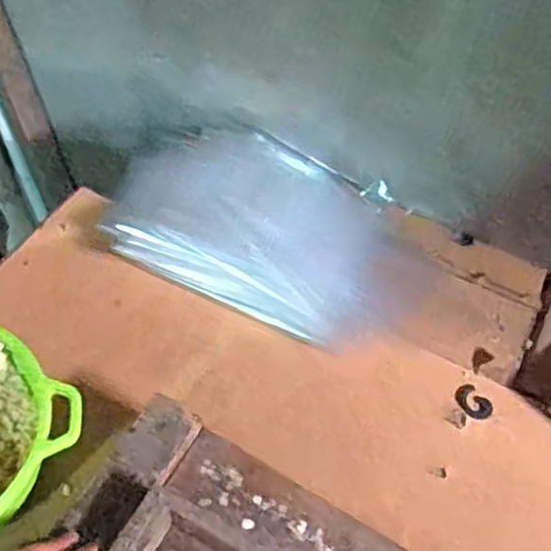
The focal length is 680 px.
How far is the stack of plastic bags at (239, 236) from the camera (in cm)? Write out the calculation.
Opposite edges: (120, 185), (373, 299)
Actual size ≈ 32.4 cm
Size in pixels = √((373 - 120)² + (299 - 185)²) = 277 px
Depth = focal length · actual size / size in pixels = 680 · 32.4 / 277 = 79.5 cm
